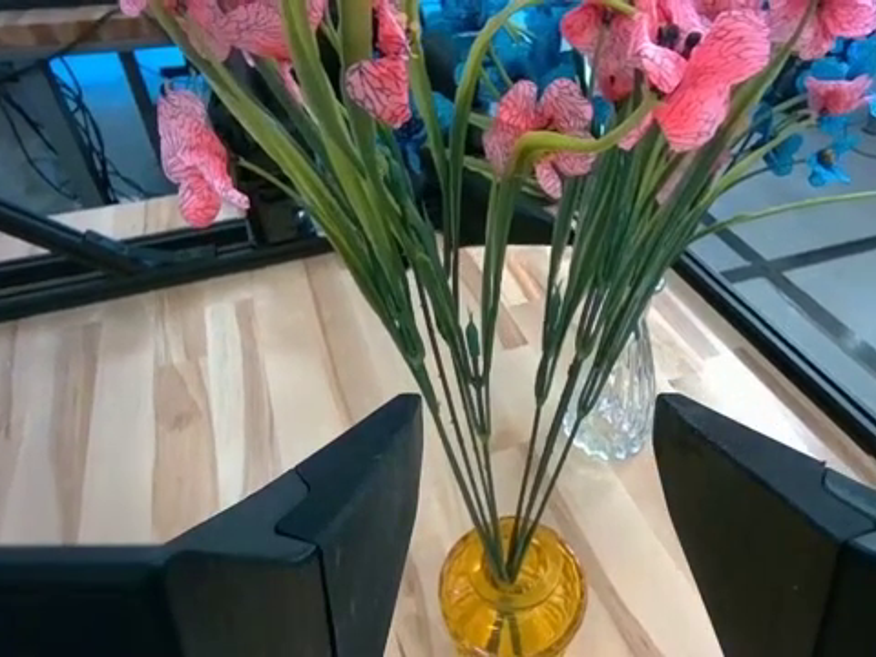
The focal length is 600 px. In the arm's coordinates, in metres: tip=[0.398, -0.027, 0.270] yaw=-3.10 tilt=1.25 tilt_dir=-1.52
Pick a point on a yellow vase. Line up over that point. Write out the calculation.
Yellow vase: pixel (513, 619)
Going straight down, the gripper lands: below the image
Error right in the image ≈ -0.005 m
Error up in the image ≈ 0.052 m
Image right, in the arm's axes = (cos(yaw), sin(yaw)) = (cos(-3.10), sin(-3.10)) = (-0.999, -0.042)
Image up, in the arm's axes = (-sin(yaw), cos(yaw)) = (0.042, -0.999)
Move = error right * image right + error up * image up = -0.005 * (-0.999, -0.042) + 0.052 * (0.042, -0.999) = (0.007, -0.052) m
New position = tip + move = (0.398, -0.027) + (0.007, -0.052) = (0.405, -0.079) m
Length of the move = sqrt(0.007^2 + (-0.052)^2) = 0.052 m
Lined up before moving (within 0.02 m)? 0.052 >= 0.02, so no
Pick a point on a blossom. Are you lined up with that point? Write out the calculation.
Blossom: pixel (194, 156)
Going straight down, the gripper lands: below the image
Error right in the image ≈ -0.083 m
Error up in the image ≈ 0.059 m
Image right, in the arm's axes = (cos(yaw), sin(yaw)) = (cos(-3.10), sin(-3.10)) = (-0.999, -0.042)
Image up, in the arm's axes = (-sin(yaw), cos(yaw)) = (0.042, -0.999)
Move = error right * image right + error up * image up = -0.083 * (-0.999, -0.042) + 0.059 * (0.042, -0.999) = (0.085, -0.055) m
New position = tip + move = (0.398, -0.027) + (0.085, -0.055) = (0.483, -0.082) m
Length of the move = sqrt(0.085^2 + (-0.055)^2) = 0.101 m
Lined up (within 0.02 m)? 0.101 >= 0.02, so no
